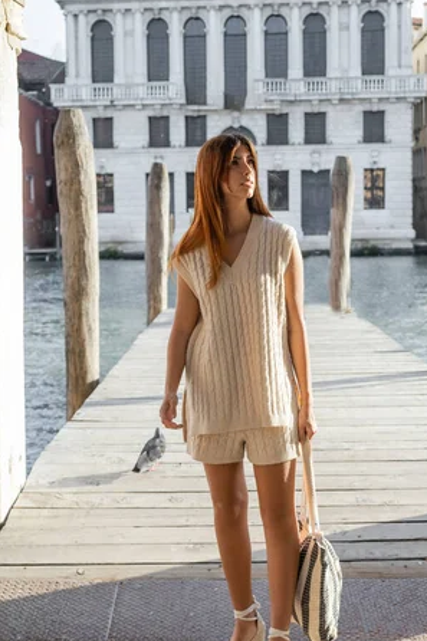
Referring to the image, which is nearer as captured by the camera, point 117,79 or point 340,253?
point 340,253

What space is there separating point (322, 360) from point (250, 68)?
1330 inches

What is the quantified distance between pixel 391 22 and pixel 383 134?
4308 mm

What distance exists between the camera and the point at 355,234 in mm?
40255

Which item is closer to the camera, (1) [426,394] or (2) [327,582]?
(2) [327,582]

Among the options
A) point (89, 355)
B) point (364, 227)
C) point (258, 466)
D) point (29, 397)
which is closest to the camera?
point (258, 466)

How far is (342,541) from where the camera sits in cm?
378

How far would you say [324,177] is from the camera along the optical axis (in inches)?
1622

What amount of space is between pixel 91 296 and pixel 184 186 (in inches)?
1329

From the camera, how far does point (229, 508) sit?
9.29ft

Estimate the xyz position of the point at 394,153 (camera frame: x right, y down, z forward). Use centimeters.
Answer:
(717, -663, 4102)

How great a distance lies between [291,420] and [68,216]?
479 cm

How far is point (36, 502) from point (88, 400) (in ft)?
8.67

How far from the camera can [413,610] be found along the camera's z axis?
3.23 metres

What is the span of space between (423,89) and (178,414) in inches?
1411

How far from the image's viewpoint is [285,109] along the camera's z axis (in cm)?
4120

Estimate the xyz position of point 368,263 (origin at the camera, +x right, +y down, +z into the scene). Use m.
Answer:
(5.06, -1.85, 33.84)

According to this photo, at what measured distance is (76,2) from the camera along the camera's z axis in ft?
134

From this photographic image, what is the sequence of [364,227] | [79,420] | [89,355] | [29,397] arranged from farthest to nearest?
1. [364,227]
2. [29,397]
3. [89,355]
4. [79,420]

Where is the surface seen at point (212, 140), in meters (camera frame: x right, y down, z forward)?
(0.00, -0.48, 2.75)

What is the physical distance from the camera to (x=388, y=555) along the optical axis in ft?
11.9

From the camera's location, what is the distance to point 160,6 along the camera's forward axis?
40825mm
